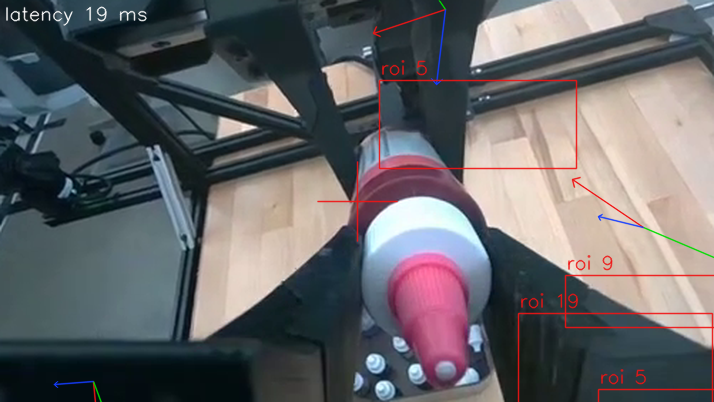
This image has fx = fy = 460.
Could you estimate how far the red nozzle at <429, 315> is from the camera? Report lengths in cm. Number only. 8.0
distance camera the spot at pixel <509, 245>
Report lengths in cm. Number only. 9.6
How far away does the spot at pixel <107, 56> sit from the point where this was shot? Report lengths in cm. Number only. 15.9
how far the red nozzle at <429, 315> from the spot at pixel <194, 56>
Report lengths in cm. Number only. 14.9
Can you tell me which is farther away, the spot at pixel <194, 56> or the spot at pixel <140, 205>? spot at pixel <140, 205>
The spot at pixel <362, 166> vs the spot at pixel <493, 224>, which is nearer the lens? spot at pixel <362, 166>
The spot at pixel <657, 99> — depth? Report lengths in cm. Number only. 56.1
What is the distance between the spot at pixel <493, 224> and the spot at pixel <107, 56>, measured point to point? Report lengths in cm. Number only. 46.8
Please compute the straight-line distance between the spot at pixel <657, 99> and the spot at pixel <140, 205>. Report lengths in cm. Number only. 78.5
